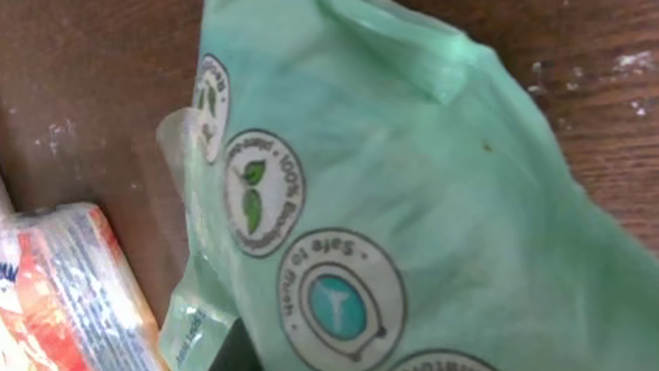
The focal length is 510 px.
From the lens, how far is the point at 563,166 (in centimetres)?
7.2

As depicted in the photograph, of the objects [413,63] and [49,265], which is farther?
[49,265]

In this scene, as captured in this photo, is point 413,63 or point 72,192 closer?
point 413,63

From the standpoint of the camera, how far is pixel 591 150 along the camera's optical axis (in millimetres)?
77

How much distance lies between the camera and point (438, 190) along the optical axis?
0.208ft

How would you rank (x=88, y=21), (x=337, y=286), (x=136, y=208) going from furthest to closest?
(x=136, y=208)
(x=88, y=21)
(x=337, y=286)

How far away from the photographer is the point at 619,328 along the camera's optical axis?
6.4 centimetres

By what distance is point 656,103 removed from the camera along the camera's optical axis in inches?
2.79

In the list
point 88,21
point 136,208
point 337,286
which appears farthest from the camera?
point 136,208

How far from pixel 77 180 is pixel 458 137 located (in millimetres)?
136

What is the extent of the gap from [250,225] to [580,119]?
51 millimetres

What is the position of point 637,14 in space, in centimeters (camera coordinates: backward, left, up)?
(-6.8, -4.1, 2.3)

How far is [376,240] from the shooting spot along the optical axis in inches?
2.51

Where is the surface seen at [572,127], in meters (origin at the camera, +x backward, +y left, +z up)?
(-0.078, -0.036, 0.009)

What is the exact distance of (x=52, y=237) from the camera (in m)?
0.144

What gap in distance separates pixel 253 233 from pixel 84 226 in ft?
0.338

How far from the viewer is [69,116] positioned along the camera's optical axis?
0.147 meters

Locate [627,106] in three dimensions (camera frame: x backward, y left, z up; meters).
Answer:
(-0.073, -0.042, 0.011)

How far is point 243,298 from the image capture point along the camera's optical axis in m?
0.073

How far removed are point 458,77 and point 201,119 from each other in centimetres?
3.9

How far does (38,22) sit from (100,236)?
6.6 cm

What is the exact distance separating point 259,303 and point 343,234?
0.016m

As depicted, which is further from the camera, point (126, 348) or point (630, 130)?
point (126, 348)
